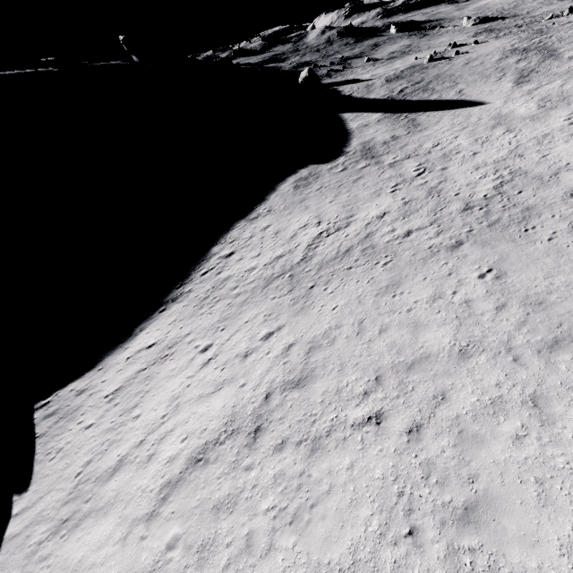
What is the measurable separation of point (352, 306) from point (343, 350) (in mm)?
2475

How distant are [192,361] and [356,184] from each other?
61.9 ft

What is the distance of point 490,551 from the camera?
19.5 ft

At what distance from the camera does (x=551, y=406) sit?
755cm

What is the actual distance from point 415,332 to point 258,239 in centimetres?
1404

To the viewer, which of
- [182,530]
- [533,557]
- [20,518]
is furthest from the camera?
[20,518]

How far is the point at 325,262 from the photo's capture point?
1659 cm

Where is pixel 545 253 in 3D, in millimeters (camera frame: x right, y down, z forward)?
(10658, -1344, 11781)

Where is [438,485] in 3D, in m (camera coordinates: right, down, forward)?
(3.75, 4.92, 7.07)

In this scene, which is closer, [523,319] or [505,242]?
[523,319]

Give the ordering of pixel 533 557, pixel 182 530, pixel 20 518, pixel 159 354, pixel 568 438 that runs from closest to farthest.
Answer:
pixel 533 557
pixel 568 438
pixel 182 530
pixel 20 518
pixel 159 354

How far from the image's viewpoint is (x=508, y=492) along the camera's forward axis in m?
6.55

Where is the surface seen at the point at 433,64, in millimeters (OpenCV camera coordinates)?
(24177, -36376, 47031)

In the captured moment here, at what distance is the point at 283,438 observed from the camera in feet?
31.1

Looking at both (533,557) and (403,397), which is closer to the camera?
(533,557)

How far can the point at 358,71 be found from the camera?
70375 millimetres

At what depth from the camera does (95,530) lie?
9.29m

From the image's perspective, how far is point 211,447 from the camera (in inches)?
401

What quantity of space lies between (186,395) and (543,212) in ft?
62.0

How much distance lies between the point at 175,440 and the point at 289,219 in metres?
16.7

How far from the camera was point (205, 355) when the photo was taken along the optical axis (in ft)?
46.5

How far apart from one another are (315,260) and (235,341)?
266 inches
